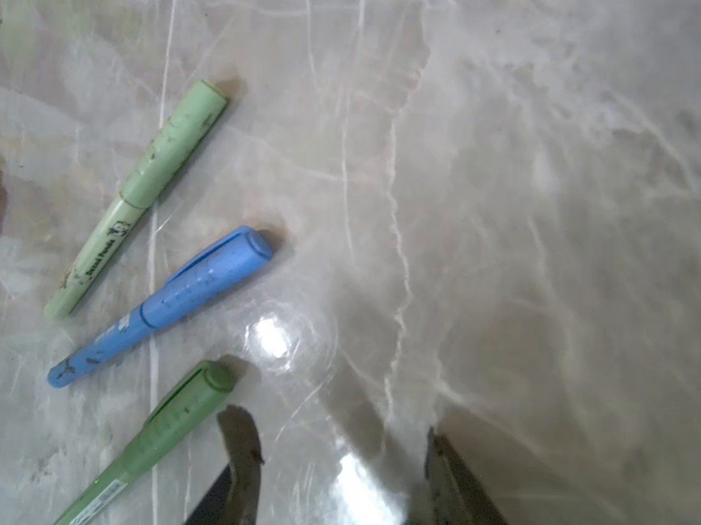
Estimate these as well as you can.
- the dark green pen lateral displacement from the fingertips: 1.8 inches to the left
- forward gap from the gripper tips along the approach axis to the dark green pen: 1.1 inches
